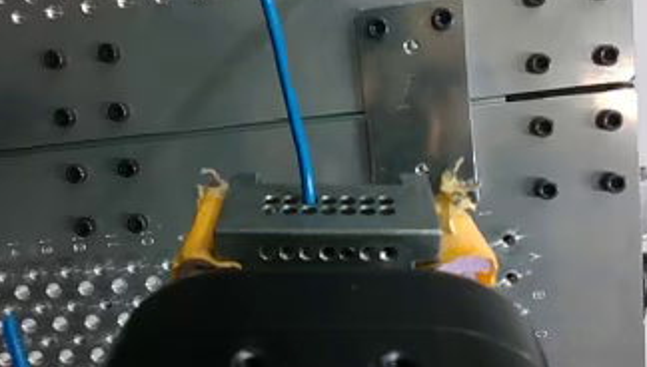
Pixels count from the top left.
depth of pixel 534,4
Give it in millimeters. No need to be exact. 277
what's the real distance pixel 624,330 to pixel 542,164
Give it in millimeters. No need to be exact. 94
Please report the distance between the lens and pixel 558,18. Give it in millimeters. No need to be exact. 279
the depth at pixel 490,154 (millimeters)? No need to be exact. 295
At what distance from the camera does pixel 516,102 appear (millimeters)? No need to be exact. 289
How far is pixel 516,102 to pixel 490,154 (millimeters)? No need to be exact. 28
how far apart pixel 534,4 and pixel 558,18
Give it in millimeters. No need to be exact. 13
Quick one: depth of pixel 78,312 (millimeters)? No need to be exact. 346
